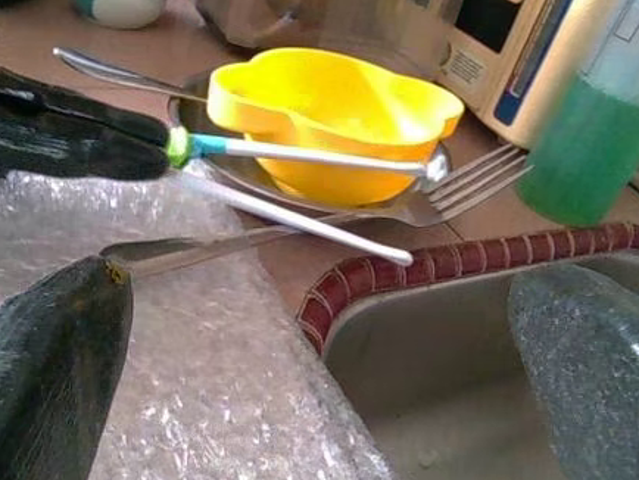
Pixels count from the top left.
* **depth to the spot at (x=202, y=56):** 46 centimetres
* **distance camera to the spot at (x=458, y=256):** 33 centimetres
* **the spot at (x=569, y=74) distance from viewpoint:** 37 centimetres
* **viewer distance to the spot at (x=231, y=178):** 28 centimetres
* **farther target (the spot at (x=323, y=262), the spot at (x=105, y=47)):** the spot at (x=105, y=47)
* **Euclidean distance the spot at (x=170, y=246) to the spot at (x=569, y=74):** 27 centimetres
